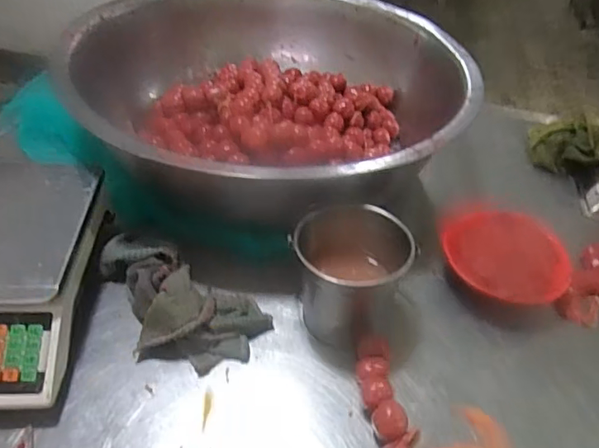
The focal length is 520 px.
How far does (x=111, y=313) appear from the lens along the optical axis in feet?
2.171

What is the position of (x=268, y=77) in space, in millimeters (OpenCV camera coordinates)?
(-53, -251, 910)

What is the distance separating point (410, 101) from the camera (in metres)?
0.965

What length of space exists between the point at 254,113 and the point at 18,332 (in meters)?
0.475

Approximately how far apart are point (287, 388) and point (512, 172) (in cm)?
60.4

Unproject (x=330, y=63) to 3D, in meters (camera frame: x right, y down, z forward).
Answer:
(0.065, -0.325, 1.077)

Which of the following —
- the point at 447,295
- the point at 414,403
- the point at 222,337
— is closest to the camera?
the point at 414,403

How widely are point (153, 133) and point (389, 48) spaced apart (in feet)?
1.558

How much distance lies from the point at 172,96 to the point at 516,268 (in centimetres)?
62.1

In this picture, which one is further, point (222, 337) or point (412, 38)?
point (412, 38)

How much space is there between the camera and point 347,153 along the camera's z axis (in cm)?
83.5

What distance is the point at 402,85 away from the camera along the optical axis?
1.008m

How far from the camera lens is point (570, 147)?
91.1 cm

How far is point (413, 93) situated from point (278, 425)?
2.134 ft

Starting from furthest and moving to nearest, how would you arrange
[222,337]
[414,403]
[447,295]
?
[447,295]
[222,337]
[414,403]

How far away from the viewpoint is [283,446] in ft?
1.758

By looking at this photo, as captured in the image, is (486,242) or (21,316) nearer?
(21,316)

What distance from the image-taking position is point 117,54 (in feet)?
2.798

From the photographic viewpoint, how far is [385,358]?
0.583 meters

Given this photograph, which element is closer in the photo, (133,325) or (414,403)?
(414,403)

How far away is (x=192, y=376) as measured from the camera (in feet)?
1.942

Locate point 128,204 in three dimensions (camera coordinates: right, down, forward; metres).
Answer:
(-0.245, -0.027, 0.758)

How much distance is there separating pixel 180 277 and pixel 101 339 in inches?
5.11
